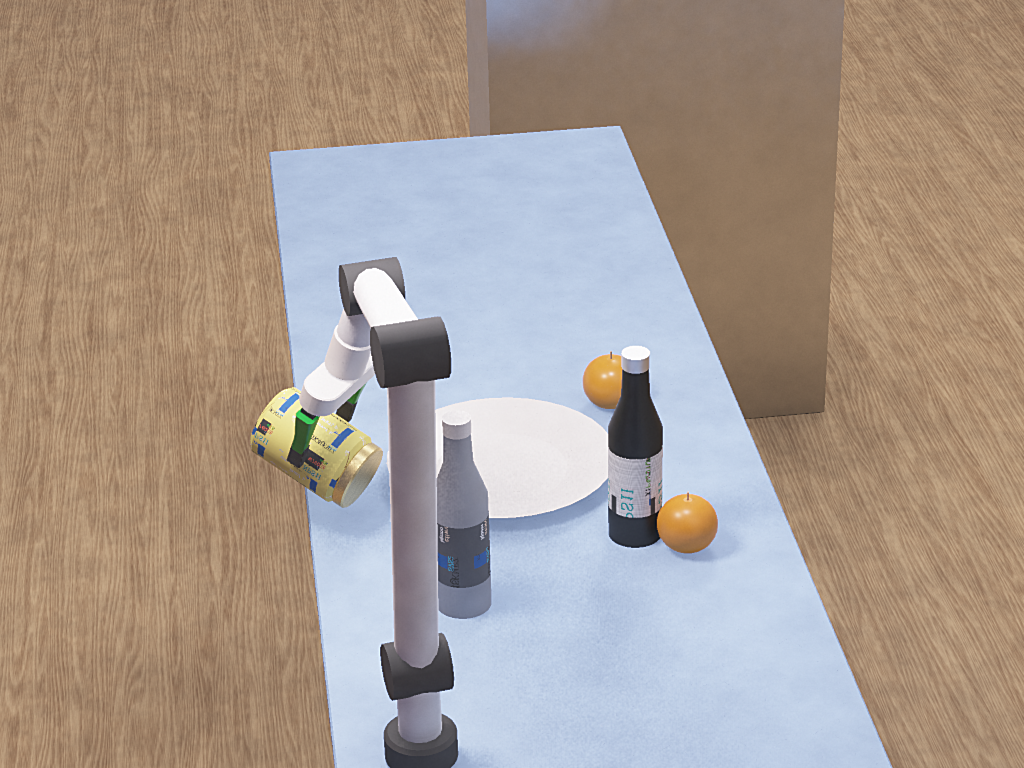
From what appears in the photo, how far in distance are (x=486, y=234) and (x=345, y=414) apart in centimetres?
71.1

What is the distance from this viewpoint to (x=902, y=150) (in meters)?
5.230

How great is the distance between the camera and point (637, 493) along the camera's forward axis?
262.5 centimetres

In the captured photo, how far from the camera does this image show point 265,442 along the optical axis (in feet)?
8.706

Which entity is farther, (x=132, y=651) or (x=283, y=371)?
(x=283, y=371)

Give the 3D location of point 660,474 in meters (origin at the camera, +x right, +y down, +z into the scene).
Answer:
(0.163, 0.099, 2.633)

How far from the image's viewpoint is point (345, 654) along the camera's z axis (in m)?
2.501

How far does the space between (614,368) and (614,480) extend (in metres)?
0.287

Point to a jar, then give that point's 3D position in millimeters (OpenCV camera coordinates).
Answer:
[329,453], at (-200, 76, 2633)

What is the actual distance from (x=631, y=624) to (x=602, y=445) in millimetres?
334

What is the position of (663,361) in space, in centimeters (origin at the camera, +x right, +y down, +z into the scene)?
(19.1, -2.8, 302.3)

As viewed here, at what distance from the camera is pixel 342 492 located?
103.79 inches

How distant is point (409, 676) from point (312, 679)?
1.385 m

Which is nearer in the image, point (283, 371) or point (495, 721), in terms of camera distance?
point (495, 721)

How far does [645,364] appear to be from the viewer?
2.566 metres

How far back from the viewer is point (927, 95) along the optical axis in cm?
548.6

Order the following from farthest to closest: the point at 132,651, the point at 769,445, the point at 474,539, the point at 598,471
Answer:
1. the point at 769,445
2. the point at 132,651
3. the point at 598,471
4. the point at 474,539

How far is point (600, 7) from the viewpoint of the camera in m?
3.833
